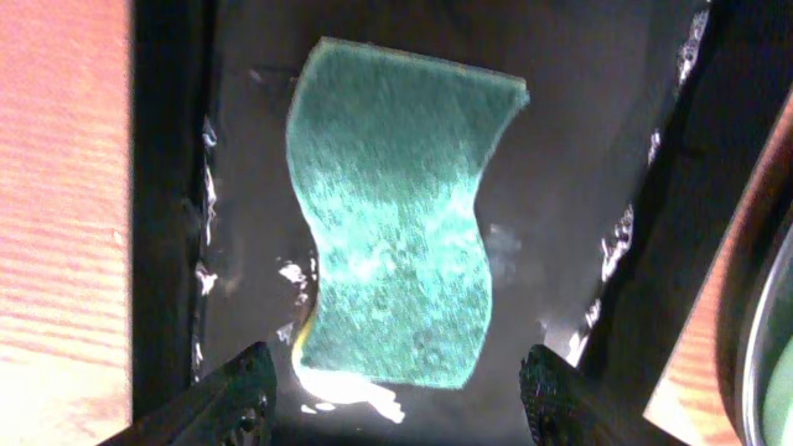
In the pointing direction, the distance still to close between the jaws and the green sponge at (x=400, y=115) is 2.3 inches.
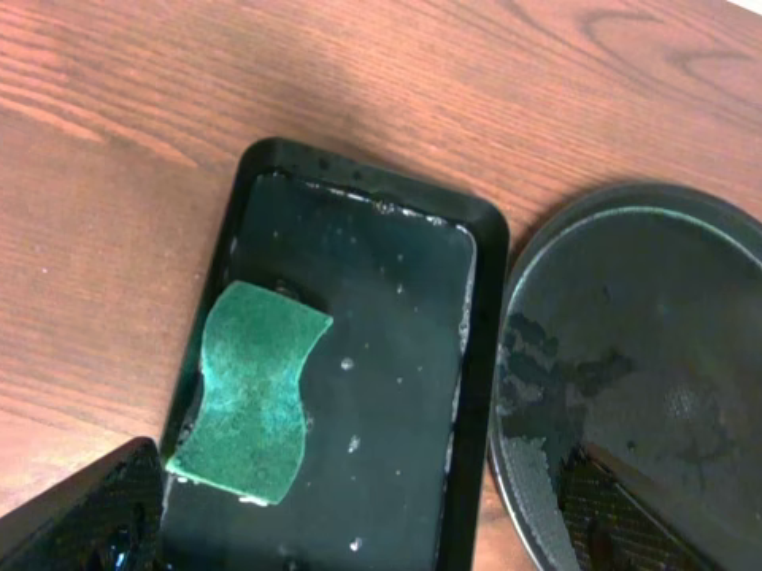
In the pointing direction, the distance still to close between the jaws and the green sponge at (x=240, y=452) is 5.7 inches.
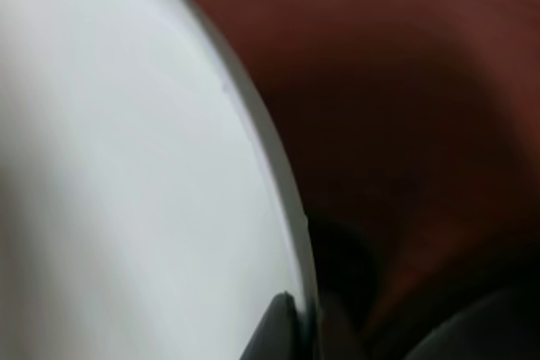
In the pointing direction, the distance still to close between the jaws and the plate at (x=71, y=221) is 2.3 inches.
